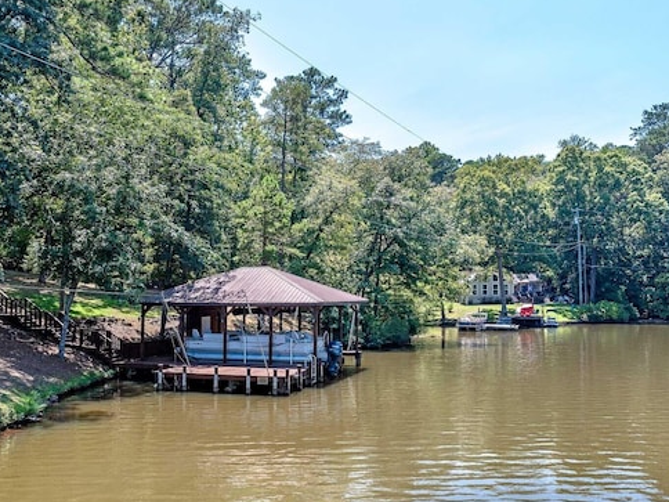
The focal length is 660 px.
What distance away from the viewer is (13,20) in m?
19.0

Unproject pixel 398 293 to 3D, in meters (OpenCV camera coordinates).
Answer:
(3.66, 2.45, 37.89)

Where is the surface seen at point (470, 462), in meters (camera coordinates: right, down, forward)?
(2.70, 4.20, 13.15)

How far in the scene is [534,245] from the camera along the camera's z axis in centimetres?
6561

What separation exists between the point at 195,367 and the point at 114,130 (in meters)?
10.3

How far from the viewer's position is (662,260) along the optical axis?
220 ft

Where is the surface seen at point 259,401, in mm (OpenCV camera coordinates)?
(-2319, 4632, 20141)

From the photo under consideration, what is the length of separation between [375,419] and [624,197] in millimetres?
60526

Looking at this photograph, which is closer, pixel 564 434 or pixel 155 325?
pixel 564 434

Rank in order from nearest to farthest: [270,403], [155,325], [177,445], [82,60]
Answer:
1. [177,445]
2. [270,403]
3. [82,60]
4. [155,325]

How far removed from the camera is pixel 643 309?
65415mm

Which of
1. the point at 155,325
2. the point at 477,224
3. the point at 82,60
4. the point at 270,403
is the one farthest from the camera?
the point at 477,224

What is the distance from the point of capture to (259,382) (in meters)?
21.7

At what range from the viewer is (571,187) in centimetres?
6662

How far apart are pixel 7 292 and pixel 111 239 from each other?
9.84m

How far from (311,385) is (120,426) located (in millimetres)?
8550

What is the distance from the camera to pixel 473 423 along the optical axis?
16.9m

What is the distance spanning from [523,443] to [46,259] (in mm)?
15976

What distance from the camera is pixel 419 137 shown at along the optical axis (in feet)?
85.9

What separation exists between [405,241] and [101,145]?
19.5 m

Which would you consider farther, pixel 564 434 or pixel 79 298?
pixel 79 298

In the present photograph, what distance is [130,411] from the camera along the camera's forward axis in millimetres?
18162

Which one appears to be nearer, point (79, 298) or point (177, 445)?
point (177, 445)
